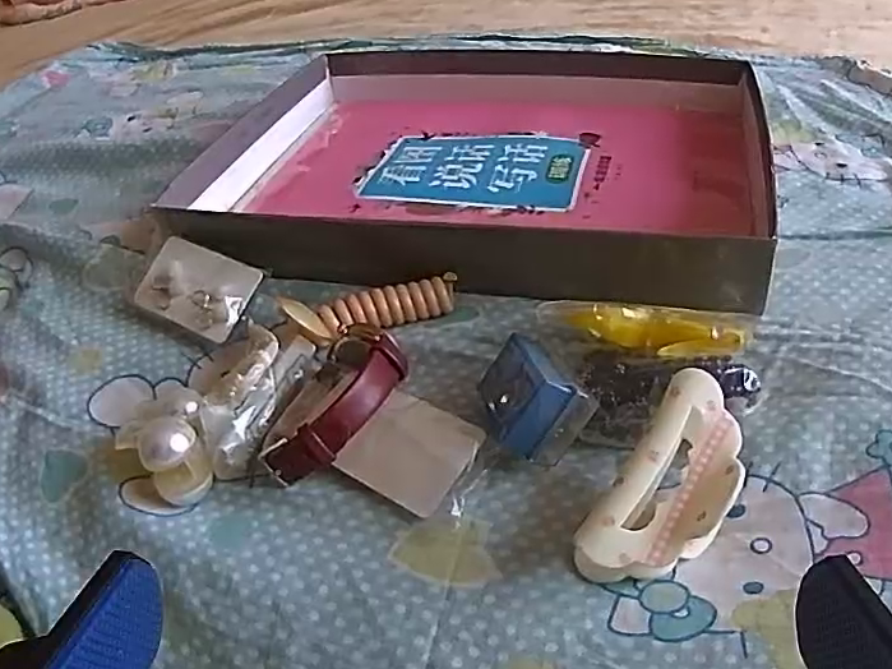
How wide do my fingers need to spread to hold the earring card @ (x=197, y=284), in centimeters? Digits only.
4.1
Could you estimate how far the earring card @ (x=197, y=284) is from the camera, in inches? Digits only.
14.2
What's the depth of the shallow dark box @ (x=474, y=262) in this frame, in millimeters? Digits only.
345
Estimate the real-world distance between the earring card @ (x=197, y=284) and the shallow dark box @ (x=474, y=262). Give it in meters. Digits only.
0.135
